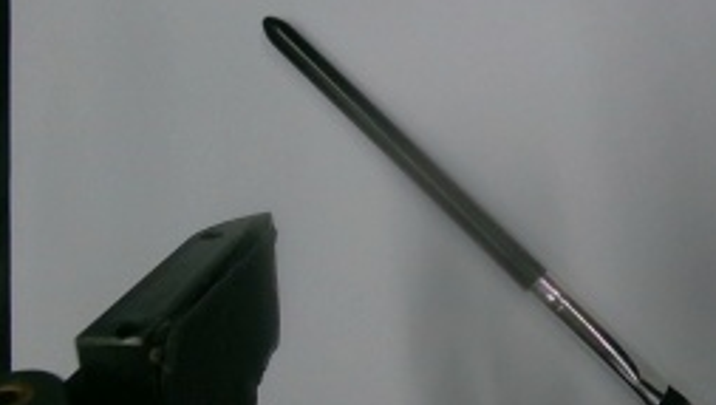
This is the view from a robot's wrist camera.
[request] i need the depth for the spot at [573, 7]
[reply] 164 millimeters
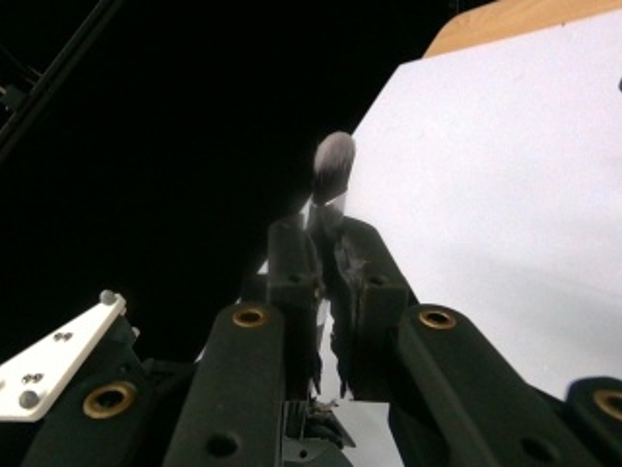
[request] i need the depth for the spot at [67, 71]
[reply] 809 millimeters
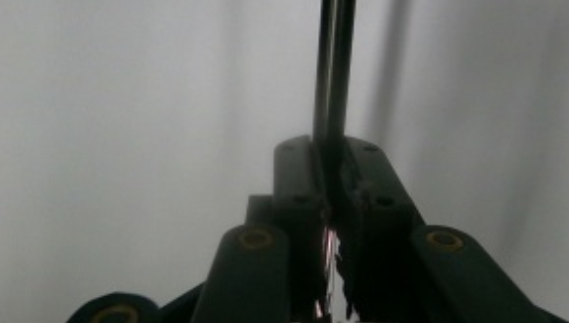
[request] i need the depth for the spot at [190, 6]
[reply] 167 millimeters
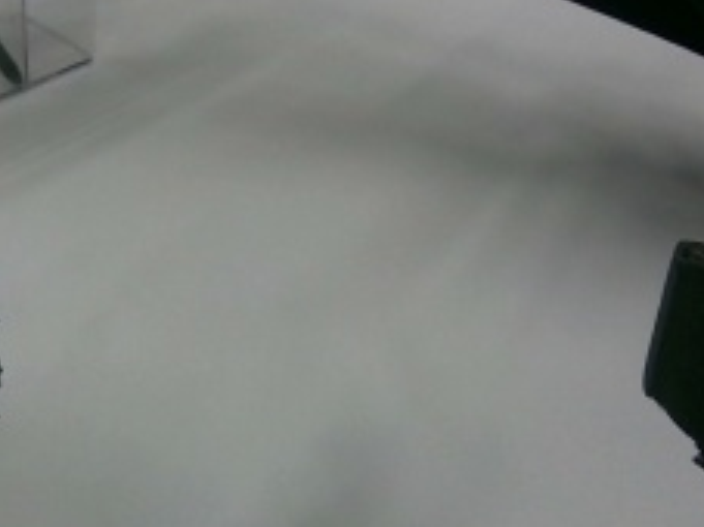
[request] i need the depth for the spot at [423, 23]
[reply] 428 millimeters
